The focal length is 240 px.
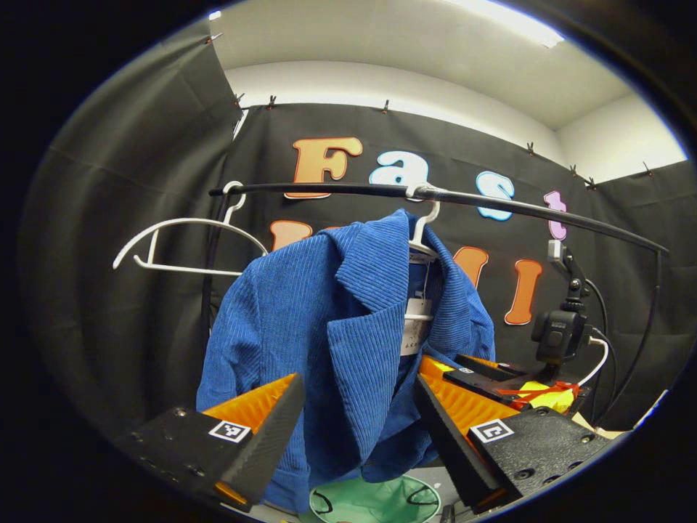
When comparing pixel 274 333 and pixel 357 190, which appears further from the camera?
pixel 357 190

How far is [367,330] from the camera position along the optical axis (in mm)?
174

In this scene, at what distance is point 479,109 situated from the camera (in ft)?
2.816

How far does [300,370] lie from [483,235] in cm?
76.6

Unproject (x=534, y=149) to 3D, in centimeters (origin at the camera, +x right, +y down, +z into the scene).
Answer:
(93.0, -65.6, 75.6)

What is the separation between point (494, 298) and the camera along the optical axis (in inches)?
27.84

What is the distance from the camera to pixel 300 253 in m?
0.191

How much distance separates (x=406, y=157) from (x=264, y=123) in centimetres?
63.1

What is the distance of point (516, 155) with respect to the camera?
71.4 centimetres

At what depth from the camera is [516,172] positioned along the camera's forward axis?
28.02 inches

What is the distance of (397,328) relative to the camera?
19.0cm

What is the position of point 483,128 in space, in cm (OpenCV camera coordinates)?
(65.8, -76.4, 82.7)

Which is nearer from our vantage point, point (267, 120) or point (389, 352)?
point (389, 352)

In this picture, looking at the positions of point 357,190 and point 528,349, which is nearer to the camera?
point 357,190

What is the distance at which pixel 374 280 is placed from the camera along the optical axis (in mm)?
192

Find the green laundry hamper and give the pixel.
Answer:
(375, 501)

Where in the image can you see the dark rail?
(480, 200)

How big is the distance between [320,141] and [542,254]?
3.313 ft

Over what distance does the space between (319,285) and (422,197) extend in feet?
0.576

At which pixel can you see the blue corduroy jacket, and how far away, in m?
[335,341], 0.169 m
